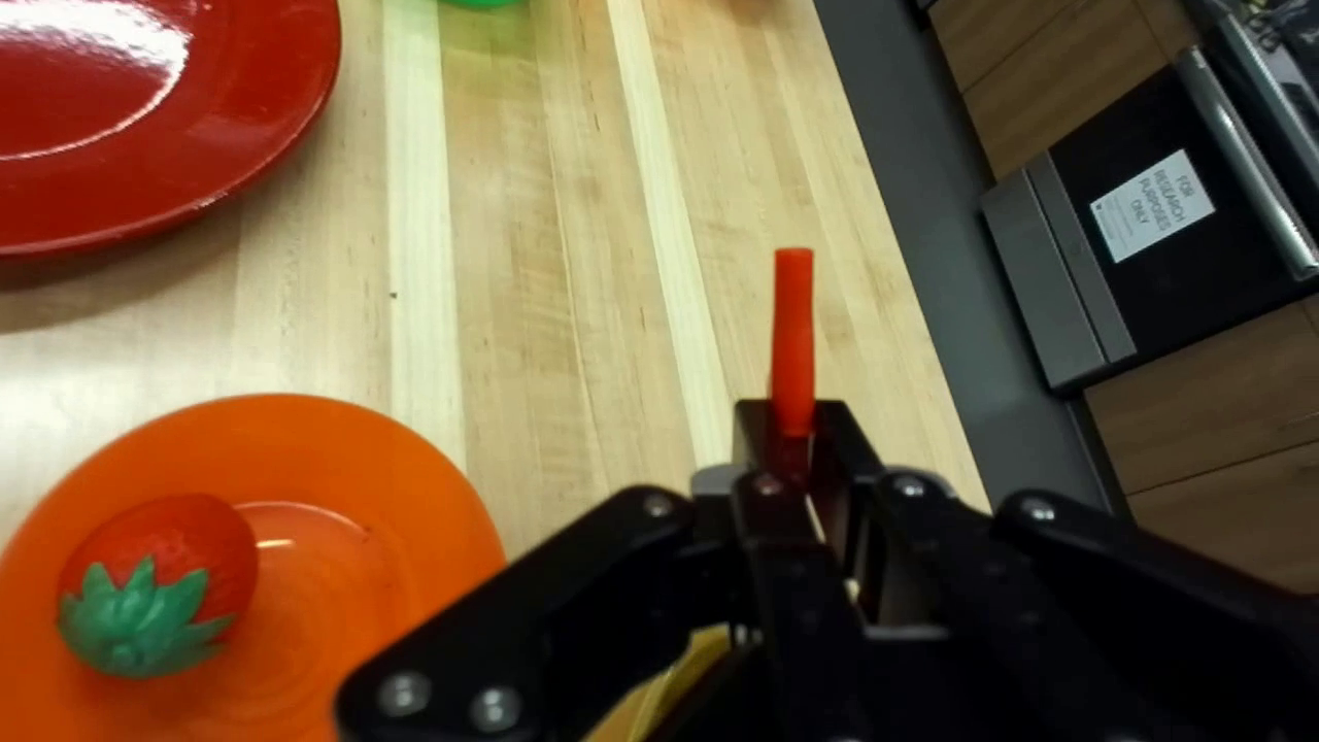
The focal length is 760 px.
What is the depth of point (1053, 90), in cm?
220.3
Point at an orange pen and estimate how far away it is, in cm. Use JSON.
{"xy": [792, 340], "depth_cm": 16.6}
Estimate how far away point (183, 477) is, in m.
0.20
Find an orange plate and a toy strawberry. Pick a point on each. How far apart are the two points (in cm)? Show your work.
Orange plate: pixel (412, 494), depth ~ 23.0 cm
Toy strawberry: pixel (207, 537), depth ~ 18.7 cm
Gap in the image plane ~ 3.7 cm
Depth gap = 23.0 - 18.7 = 4.3 cm
Total distance = sqrt(gap in the image plane**2 + depth gap**2) = sqrt(3.7**2 + 4.3**2) = 5.7 cm
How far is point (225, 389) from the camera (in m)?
0.25
